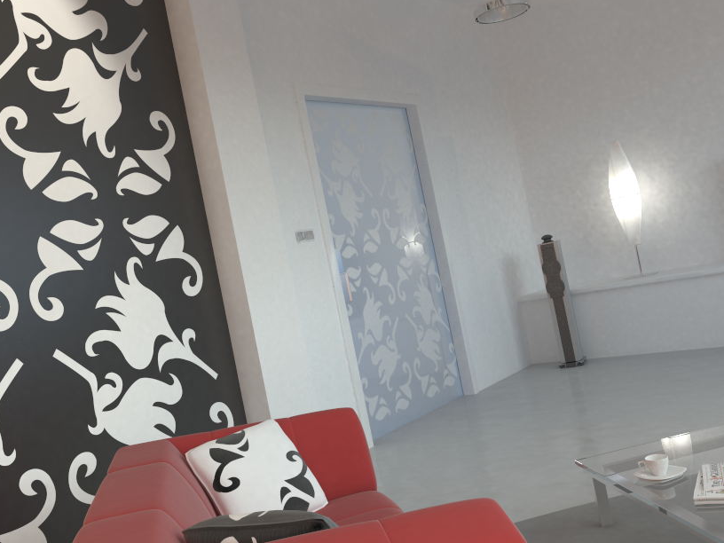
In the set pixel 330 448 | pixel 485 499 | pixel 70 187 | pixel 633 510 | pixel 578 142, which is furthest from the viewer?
pixel 578 142

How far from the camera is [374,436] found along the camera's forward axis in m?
5.63

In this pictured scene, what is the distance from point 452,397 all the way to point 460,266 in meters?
1.11

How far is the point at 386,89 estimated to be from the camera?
20.6 feet

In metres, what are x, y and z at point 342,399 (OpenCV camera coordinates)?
(-0.13, 0.86, 5.28)

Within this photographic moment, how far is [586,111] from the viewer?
7.51 meters

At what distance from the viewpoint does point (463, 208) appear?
6947 millimetres

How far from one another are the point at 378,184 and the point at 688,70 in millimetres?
3077

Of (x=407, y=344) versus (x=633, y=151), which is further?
(x=633, y=151)

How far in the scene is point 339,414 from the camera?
10.2 ft

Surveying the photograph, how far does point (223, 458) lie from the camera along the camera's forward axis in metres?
2.77

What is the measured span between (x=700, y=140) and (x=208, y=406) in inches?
197

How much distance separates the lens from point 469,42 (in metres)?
7.55

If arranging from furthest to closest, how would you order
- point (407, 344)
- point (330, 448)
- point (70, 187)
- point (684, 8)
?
point (684, 8) > point (407, 344) > point (70, 187) > point (330, 448)

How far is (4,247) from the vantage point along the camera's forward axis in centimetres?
359

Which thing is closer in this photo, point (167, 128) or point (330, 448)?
point (330, 448)

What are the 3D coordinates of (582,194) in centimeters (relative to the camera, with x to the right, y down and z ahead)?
(215, -75, 764)

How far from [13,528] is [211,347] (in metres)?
1.39

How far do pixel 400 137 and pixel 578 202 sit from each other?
219 cm

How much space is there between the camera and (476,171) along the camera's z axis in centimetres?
725

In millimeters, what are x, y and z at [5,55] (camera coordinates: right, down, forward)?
(-1700, -1031, 3734)

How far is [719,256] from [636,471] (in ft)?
15.6

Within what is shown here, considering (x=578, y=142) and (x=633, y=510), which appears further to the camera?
(x=578, y=142)
